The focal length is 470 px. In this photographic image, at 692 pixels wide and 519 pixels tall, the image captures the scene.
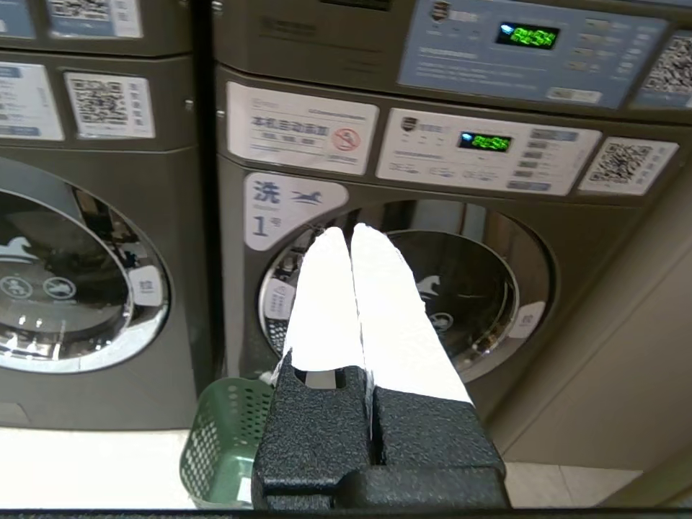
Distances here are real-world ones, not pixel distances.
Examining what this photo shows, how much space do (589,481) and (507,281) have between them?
83.0 centimetres

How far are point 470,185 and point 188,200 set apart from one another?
1.403 feet

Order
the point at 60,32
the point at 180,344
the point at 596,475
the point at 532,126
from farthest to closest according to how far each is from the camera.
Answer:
the point at 596,475 → the point at 180,344 → the point at 532,126 → the point at 60,32

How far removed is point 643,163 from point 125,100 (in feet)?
2.330

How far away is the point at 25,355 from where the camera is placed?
92.1 centimetres

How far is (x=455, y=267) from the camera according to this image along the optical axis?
2.699 ft

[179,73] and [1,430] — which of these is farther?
[1,430]

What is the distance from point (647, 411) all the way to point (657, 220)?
617 mm

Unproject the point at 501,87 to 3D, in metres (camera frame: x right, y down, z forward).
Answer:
(0.186, -0.208, 0.585)

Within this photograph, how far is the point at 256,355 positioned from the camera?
0.972m

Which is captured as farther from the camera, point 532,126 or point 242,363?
point 242,363

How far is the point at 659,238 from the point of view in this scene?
814 mm

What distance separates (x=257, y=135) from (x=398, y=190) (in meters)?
0.213

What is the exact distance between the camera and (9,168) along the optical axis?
0.637 meters

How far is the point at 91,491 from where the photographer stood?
1082mm

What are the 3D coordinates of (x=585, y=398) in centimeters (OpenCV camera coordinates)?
(54.2, 31.5, 111.0)

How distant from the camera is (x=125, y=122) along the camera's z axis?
614mm

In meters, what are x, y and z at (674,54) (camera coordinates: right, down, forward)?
(0.382, -0.240, 0.579)

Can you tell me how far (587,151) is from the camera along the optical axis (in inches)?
25.99

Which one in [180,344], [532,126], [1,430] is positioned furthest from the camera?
[1,430]

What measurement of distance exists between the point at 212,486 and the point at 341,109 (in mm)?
940

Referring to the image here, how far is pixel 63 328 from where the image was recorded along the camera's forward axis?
90.5 cm

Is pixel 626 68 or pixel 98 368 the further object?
pixel 98 368
